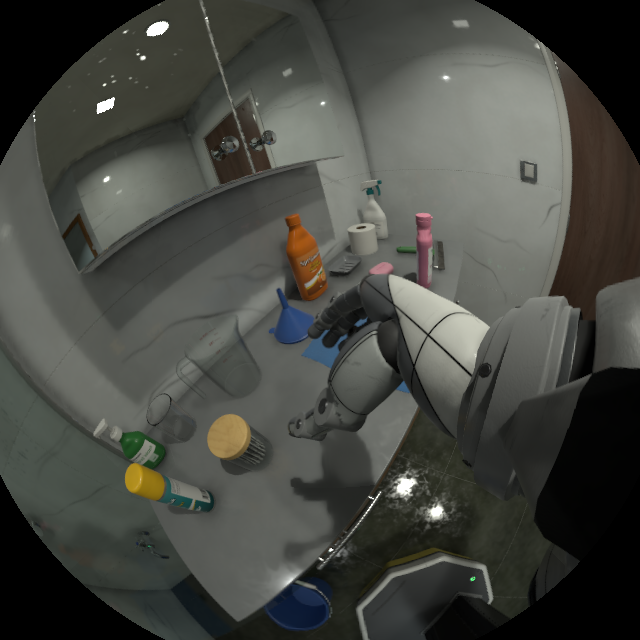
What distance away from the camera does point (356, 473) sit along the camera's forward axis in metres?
0.263

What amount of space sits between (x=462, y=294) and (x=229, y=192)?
122.7cm

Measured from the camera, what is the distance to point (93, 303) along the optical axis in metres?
0.255

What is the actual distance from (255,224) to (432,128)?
89.0 centimetres

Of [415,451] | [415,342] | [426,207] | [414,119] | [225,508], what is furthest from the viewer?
[415,451]

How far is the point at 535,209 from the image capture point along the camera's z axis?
502mm

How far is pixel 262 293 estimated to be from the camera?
0.618 m

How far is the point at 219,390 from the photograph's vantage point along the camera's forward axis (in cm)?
45.4

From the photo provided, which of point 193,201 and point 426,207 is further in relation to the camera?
point 426,207

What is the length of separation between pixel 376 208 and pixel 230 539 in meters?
1.096

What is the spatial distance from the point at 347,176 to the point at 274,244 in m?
0.510

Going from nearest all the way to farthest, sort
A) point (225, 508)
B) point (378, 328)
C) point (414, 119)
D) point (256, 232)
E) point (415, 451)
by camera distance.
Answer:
point (378, 328) < point (225, 508) < point (256, 232) < point (414, 119) < point (415, 451)

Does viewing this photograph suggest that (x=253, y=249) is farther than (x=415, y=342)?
Yes

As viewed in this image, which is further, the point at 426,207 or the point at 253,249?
the point at 426,207

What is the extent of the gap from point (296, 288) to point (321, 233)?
23.5cm

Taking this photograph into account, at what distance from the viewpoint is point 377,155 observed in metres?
0.827

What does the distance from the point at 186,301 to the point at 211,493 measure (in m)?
0.415

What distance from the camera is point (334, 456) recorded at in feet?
0.962

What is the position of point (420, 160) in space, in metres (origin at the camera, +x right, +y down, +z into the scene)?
(0.469, -0.744, 0.726)

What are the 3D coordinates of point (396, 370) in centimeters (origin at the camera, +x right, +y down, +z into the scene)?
(3.2, 2.1, 8.4)

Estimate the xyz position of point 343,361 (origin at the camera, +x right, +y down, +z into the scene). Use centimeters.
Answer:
(1.0, 1.8, 9.3)

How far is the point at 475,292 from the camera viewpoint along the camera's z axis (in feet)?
3.214

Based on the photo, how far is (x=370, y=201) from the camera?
793 millimetres
